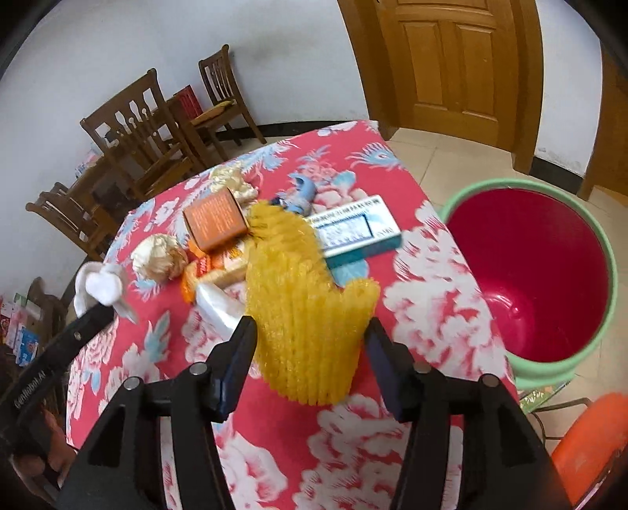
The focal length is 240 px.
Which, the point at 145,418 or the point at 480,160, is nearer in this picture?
the point at 145,418

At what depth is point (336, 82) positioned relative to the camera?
3.780ft

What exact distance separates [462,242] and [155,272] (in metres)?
0.385

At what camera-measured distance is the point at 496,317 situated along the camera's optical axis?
0.341 meters

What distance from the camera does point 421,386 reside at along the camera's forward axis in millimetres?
66

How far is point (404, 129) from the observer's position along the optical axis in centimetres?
134.3

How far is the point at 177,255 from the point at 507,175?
4.563ft

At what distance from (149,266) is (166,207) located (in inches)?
9.41

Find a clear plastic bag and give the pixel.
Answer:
[218, 308]

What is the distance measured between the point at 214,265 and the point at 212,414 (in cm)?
16.9

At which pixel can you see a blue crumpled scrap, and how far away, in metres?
[300,193], 0.245 metres

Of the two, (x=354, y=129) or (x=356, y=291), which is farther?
(x=354, y=129)

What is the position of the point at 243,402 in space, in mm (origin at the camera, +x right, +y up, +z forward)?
(-51, -105, 150)

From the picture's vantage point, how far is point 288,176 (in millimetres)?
308

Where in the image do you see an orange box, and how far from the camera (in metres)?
(214, 223), 0.200 metres

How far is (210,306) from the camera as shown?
16.9cm

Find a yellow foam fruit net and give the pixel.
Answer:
[302,314]

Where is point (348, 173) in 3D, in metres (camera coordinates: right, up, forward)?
(0.044, 0.103, 0.275)

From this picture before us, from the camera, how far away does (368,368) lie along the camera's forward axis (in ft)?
0.471

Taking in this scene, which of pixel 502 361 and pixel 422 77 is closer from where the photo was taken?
pixel 502 361

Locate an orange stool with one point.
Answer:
[589, 439]

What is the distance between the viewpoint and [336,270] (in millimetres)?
197
